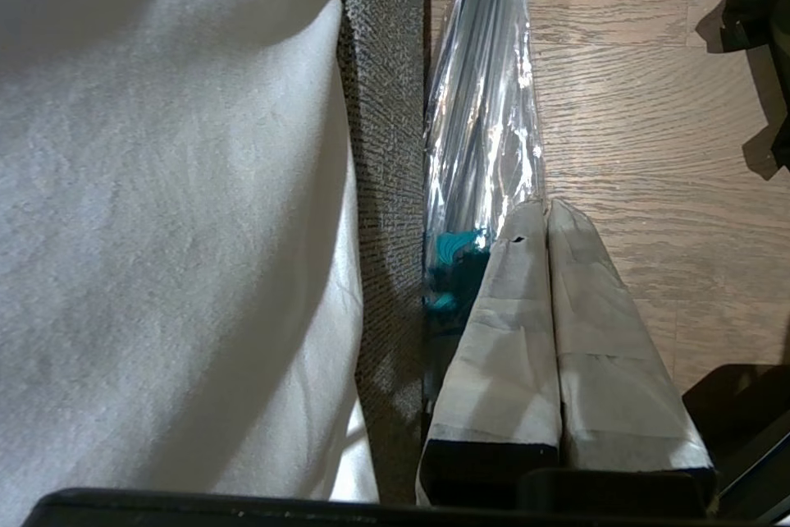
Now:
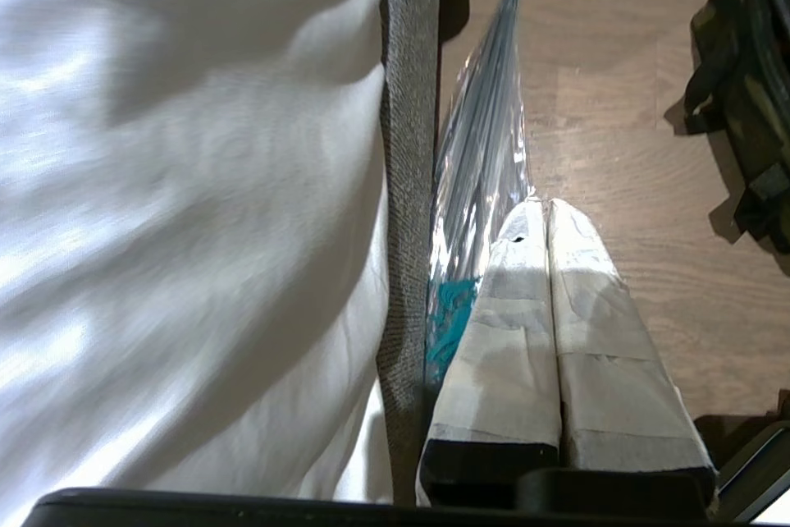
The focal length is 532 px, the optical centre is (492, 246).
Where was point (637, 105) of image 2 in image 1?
[665, 15]
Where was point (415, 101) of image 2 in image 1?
[394, 32]
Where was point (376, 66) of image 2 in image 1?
[329, 3]
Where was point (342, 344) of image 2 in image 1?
[297, 405]
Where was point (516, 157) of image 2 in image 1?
[521, 82]
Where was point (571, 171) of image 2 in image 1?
[585, 98]
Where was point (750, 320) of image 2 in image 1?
[781, 264]
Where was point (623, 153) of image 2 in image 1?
[647, 74]
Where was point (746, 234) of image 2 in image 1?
[783, 168]
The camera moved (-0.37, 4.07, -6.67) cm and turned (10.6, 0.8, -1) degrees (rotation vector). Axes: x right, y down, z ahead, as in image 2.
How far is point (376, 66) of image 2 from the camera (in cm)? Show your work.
In image 1: (329, 3)
Lens distortion: small
Corrected for the turn = (329, 3) rotated by (-10.6, -0.8, 1) degrees = (335, 110)
Shift in y = 110 − 66 = 44 px
Pixels from centre = 110 − 246 = -136 px
Depth = (focal length × move down − pixels from centre × move ahead) / shift = (532 × 4.07 − (-136) × (-6.67)) / 44 = (2165.24 − 907.12) / 44 = 1258.12 / 44 = 28.6 cm
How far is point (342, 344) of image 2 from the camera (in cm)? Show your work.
In image 1: (297, 405)
Lens distortion: small
Corrected for the turn = (297, 405) rotated by (-10.6, -0.8, 1) degrees = (269, 517)
Shift in y = 517 − 344 = 173 px
Pixels from centre = 517 − 246 = 271 px
Depth = (focal length × move down − pixels from centre × move ahead) / shift = (532 × 4.07 − 271 × (-6.67)) / 173 = (2165.24 − (-1807.57)) / 173 = 3972.81 / 173 = 23.0 cm
